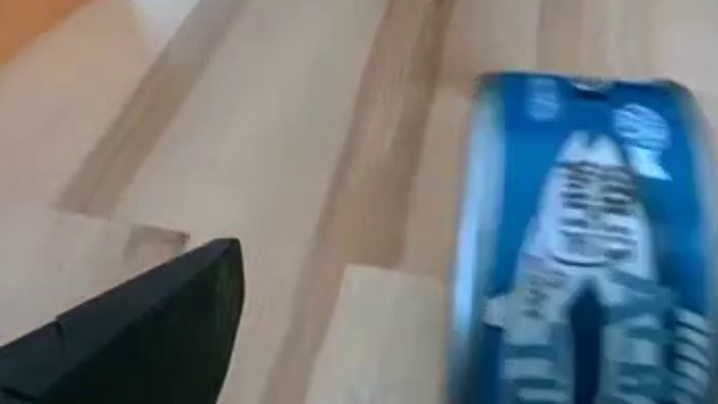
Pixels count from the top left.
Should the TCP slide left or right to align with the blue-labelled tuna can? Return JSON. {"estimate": "right"}
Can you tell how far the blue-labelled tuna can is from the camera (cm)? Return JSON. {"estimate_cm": 8}
